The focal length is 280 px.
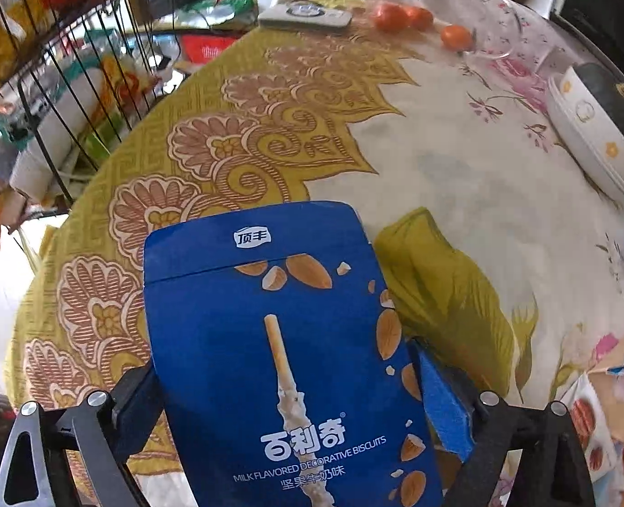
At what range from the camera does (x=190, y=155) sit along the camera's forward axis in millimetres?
155

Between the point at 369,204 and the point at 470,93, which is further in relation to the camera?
the point at 470,93

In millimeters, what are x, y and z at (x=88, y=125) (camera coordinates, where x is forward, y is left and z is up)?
(203, 232, 140)

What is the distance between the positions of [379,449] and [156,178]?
0.179 metres

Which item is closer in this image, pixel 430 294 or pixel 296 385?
pixel 296 385

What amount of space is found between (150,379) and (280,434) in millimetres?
48

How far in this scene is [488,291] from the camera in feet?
0.425

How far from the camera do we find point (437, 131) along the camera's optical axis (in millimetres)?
173

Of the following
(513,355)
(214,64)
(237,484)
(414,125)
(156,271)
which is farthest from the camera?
(214,64)

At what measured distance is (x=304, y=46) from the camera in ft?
0.699

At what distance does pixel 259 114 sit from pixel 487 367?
203 mm

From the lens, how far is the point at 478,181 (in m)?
0.158

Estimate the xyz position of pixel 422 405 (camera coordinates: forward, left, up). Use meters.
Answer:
(0.087, -0.042, -0.055)

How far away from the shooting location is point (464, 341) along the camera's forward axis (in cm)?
11.9

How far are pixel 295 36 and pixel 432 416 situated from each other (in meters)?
0.317

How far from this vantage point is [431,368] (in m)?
0.086

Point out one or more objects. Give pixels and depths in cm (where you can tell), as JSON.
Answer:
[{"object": "remote", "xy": [305, 15]}, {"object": "loaded wire rack", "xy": [45, 81]}, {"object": "patterned tablecloth", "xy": [250, 117], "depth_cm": 16.8}, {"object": "blue biscuit box", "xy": [278, 331], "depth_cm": 9.1}]

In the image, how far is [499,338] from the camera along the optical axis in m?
0.120
